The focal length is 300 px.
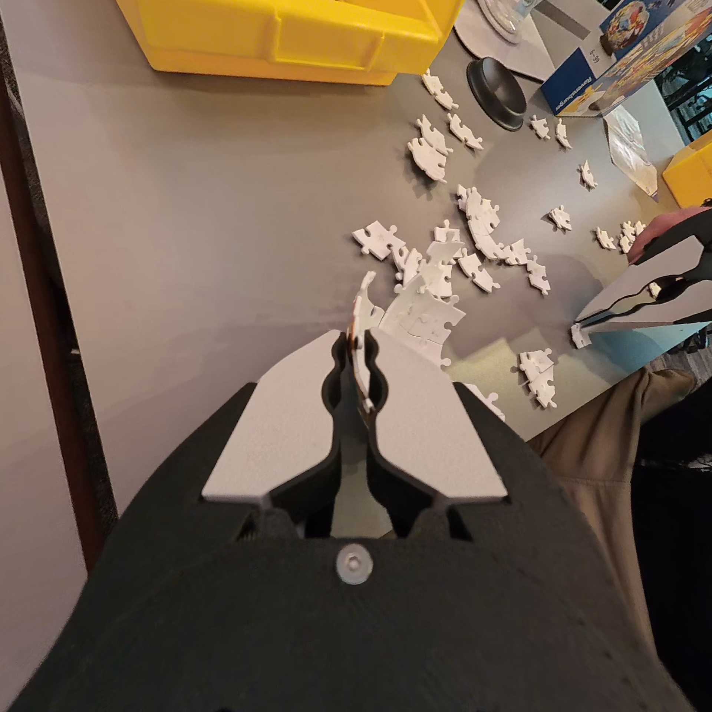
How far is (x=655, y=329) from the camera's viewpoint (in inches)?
15.59

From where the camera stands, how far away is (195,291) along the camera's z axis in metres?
0.151

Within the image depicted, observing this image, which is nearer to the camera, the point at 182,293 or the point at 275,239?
the point at 182,293

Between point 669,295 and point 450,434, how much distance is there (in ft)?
1.068

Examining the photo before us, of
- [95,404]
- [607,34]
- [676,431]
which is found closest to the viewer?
[95,404]

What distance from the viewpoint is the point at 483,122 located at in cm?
32.2

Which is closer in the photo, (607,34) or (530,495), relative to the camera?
(530,495)

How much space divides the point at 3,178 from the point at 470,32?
18.44 inches

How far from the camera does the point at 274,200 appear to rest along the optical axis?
0.184m

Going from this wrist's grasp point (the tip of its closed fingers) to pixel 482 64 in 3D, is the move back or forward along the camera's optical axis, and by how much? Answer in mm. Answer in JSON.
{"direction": "forward", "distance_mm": 182}

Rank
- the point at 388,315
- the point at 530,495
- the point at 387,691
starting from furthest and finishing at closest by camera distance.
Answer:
the point at 388,315 > the point at 530,495 > the point at 387,691

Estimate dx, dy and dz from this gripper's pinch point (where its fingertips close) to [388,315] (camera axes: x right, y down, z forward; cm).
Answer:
(1.8, -1.3, 2.9)

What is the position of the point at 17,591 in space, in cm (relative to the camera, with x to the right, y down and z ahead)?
(-12.4, 8.7, 11.0)

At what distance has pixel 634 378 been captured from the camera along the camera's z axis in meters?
0.372

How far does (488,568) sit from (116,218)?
0.636 feet

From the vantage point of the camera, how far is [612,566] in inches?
10.36

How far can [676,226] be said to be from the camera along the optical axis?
25.1 cm

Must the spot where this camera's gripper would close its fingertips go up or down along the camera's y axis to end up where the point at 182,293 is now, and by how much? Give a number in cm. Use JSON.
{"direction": "up", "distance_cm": 2.1}

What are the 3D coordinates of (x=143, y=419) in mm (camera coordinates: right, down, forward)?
(-92, 28, 129)

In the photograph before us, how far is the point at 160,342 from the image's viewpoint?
0.139 metres

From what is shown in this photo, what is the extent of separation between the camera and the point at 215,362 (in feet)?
0.484

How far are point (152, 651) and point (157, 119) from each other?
22.4 centimetres

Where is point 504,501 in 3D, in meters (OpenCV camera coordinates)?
(0.031, 0.030, 0.062)

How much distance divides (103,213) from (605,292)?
0.383 m

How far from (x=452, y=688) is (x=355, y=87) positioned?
330mm

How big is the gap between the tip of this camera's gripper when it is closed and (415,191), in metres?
0.169
